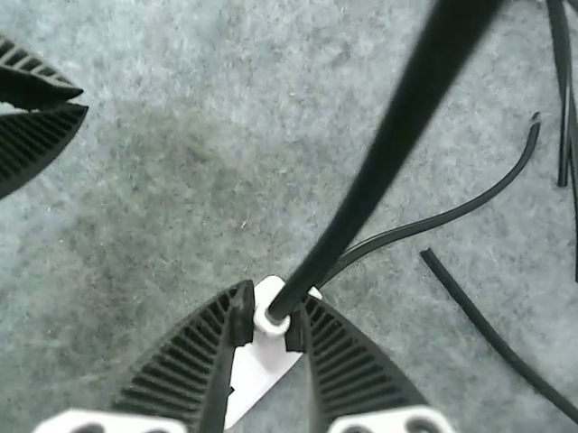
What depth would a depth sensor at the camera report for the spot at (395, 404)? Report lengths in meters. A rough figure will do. 0.08m
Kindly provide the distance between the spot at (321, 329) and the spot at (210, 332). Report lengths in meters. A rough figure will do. 0.03m
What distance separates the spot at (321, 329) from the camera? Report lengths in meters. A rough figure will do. 0.10m
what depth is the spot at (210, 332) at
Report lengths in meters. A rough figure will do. 0.10m
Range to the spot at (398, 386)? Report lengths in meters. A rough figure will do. 0.08m
